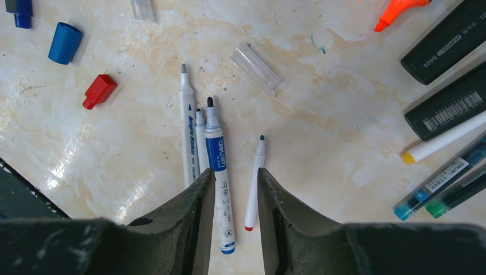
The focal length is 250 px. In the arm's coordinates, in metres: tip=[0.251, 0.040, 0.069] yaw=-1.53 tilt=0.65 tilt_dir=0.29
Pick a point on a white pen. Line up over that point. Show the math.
White pen: pixel (258, 160)
Going straight down, the gripper lands at: (250, 147)
Offset right in the picture ≈ 0.008 m
Offset up in the picture ≈ -0.008 m
Picture right, in the arm's axes = (cos(yaw), sin(yaw)) = (cos(-1.53), sin(-1.53)) = (0.041, -0.999)
Picture up, in the arm's axes = (-sin(yaw), cos(yaw)) = (0.999, 0.041)
Move = offset right · picture right + offset up · picture up = 0.008 · (0.041, -0.999) + (-0.008) · (0.999, 0.041) = (-0.008, -0.008) m
Target = tip + move = (0.251, 0.040) + (-0.008, -0.008) = (0.243, 0.032) m
Length of the move = √((-0.008)² + (-0.008)²) = 0.011 m
Lined up before moving (within 0.02 m)? 0.011 < 0.02, so yes
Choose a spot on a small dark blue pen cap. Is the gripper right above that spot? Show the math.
Small dark blue pen cap: pixel (68, 35)
Going straight down, the gripper lands at: (250, 147)
Offset right in the picture ≈ -0.149 m
Offset up in the picture ≈ 0.089 m
Picture right, in the arm's axes = (cos(yaw), sin(yaw)) = (cos(-1.53), sin(-1.53)) = (0.041, -0.999)
Picture up, in the arm's axes = (-sin(yaw), cos(yaw)) = (0.999, 0.041)
Move = offset right · picture right + offset up · picture up = -0.149 · (0.041, -0.999) + 0.089 · (0.999, 0.041) = (0.083, 0.152) m
Target = tip + move = (0.251, 0.040) + (0.083, 0.152) = (0.334, 0.192) m
Length of the move = √(0.083² + 0.152²) = 0.173 m
Lined up (within 0.02 m)? 0.173 ≥ 0.02, so no
